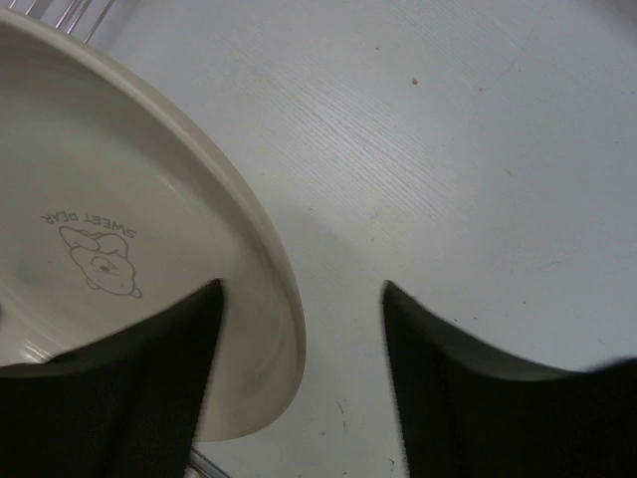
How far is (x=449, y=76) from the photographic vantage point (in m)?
0.427

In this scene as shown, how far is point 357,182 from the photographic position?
434mm

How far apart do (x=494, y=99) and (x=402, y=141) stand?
4.37 inches

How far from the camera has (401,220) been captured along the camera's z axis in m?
0.433

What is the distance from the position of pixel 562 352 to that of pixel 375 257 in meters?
0.234

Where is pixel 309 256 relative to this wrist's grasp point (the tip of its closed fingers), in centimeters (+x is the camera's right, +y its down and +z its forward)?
(-0.5, -0.4, 28.8)

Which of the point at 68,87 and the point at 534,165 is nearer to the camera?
the point at 68,87

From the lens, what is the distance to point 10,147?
5.53 inches

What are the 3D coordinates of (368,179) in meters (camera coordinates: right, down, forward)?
(0.055, -0.072, 0.433)

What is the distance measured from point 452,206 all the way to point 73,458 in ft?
1.377

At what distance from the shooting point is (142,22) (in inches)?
17.19

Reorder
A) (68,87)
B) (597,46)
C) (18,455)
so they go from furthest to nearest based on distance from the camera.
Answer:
1. (597,46)
2. (68,87)
3. (18,455)

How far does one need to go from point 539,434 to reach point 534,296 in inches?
17.21

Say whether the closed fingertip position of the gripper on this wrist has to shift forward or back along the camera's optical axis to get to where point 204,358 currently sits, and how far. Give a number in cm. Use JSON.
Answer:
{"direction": "back", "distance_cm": 2.6}

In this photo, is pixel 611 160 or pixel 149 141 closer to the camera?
pixel 149 141

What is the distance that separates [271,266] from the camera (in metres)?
0.139

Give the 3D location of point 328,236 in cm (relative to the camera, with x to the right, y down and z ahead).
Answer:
(1.1, -0.9, 43.6)

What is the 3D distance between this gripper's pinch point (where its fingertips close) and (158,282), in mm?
64

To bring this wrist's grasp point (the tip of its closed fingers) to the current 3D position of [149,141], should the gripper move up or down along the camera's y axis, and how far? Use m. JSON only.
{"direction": "up", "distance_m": 0.050}

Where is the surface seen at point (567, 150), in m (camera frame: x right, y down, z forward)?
(0.275, -0.104, 0.425)

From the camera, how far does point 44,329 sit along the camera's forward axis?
0.204m

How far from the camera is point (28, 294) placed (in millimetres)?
195

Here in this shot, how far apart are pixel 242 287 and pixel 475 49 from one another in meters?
0.413

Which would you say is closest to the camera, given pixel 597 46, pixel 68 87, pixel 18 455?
pixel 18 455

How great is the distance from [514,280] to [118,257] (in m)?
0.404

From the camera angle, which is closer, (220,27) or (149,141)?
(149,141)

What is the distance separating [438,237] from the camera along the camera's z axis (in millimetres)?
432
